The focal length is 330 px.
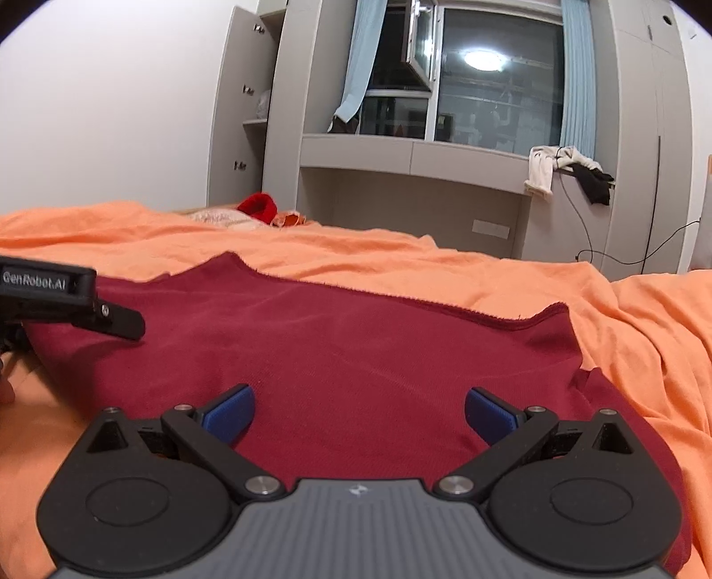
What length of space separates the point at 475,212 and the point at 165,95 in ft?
6.926

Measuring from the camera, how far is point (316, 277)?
1.366 feet

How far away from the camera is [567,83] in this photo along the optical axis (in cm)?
148.4

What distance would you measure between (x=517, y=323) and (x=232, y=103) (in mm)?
2322

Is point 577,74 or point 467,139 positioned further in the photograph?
point 467,139

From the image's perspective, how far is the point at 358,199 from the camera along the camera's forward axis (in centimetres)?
232.0

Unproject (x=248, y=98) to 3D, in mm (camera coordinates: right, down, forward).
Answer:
(-805, -1521, 1898)

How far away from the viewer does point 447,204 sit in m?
2.136

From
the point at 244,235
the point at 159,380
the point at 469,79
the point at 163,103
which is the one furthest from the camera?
the point at 469,79

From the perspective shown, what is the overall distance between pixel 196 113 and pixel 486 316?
83.67 inches

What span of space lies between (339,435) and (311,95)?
217.0 cm

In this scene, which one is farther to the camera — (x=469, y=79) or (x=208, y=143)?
(x=469, y=79)

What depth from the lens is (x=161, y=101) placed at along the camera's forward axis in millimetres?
1338

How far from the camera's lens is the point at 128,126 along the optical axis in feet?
4.033

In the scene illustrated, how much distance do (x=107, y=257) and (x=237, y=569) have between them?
22.28 inches

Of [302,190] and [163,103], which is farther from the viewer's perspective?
[302,190]

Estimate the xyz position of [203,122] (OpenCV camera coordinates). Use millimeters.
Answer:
(-1001, -1198, 1665)

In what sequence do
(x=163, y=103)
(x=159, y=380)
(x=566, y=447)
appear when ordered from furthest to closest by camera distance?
(x=163, y=103) → (x=159, y=380) → (x=566, y=447)

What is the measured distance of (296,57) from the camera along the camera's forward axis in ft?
5.374

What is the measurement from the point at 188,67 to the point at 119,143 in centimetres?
65.2

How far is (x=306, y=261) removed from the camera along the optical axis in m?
0.508

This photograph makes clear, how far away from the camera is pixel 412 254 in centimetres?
58.1

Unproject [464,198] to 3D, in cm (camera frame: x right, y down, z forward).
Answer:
(69.7, -76.9, 208.3)
